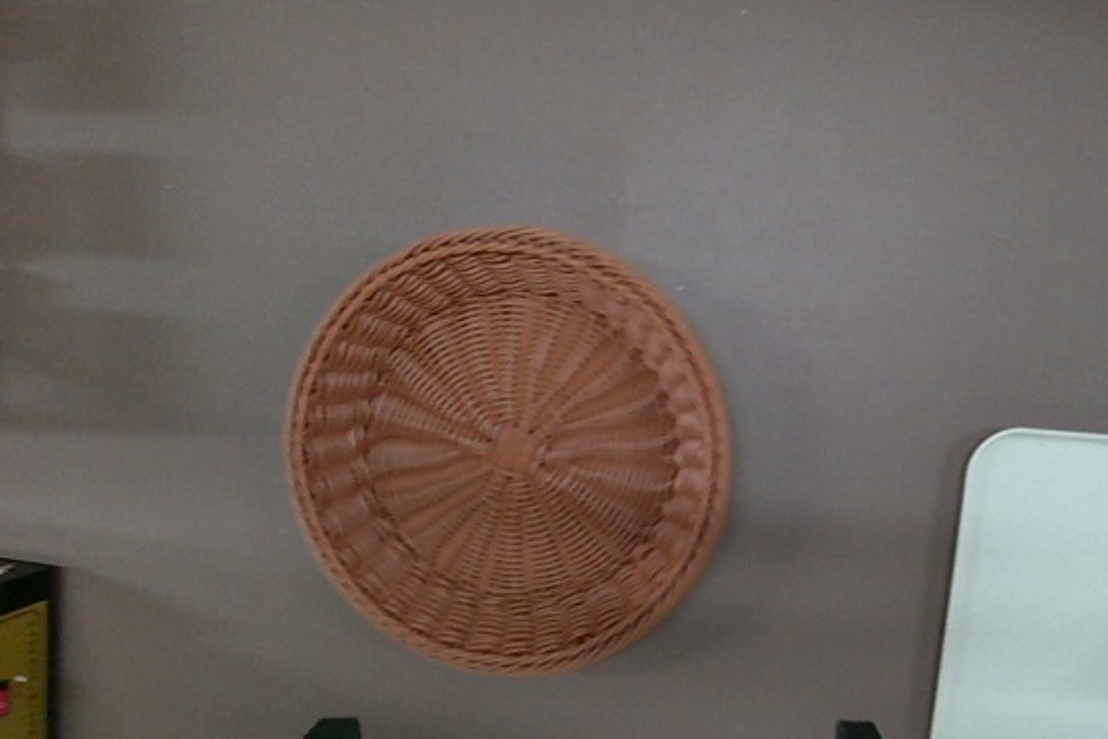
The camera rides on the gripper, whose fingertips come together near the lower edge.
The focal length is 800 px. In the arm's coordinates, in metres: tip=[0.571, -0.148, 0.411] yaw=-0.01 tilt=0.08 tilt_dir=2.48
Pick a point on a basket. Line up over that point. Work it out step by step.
Basket: pixel (509, 453)
Spot straight below the gripper: (678, 483)
Gap right in the picture ≈ -0.118 m
Gap up in the picture ≈ 0.020 m
Picture right, in the arm's axes = (cos(yaw), sin(yaw)) = (cos(-0.01), sin(-0.01)) = (1.000, -0.010)
Picture up, in the arm's axes = (-sin(yaw), cos(yaw)) = (0.010, 1.000)
Move = gap right × picture right + gap up × picture up = -0.118 × (1.000, -0.010) + 0.020 × (0.010, 1.000) = (-0.118, 0.021) m
New position = tip + move = (0.571, -0.148) + (-0.118, 0.021) = (0.453, -0.127) m
Length of the move = √((-0.118)² + 0.021²) = 0.120 m
Already lined up (within 0.02 m)? 0.120 ≥ 0.02, so no
